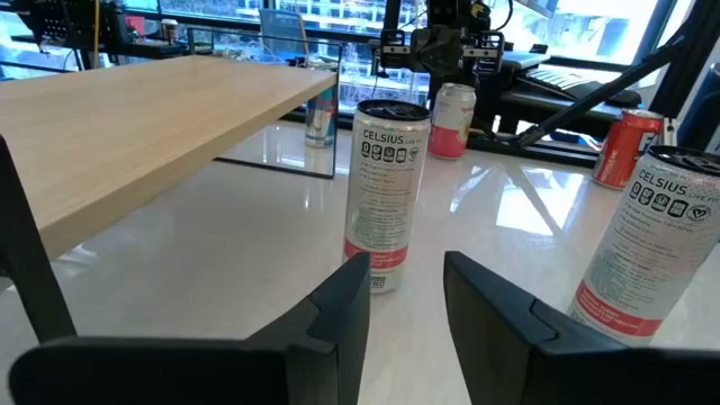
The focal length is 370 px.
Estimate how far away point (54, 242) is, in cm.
12.3
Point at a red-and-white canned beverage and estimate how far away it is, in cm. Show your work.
Location: (453, 110)
Endpoints: (444, 158), (458, 85)
Size in pixels = sqrt((458 - 444)^2 + (158 - 85)^2) = 74 px
Real size: about 12.2 cm
Depth = focal length * real size / size in pixels = 370 * 12.2 / 74 = 61.0 cm
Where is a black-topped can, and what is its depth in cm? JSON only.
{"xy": [390, 124], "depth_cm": 24.7}
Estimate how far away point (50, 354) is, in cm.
3.4
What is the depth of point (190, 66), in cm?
38.6
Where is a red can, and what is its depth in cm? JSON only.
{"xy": [636, 131], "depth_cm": 55.4}
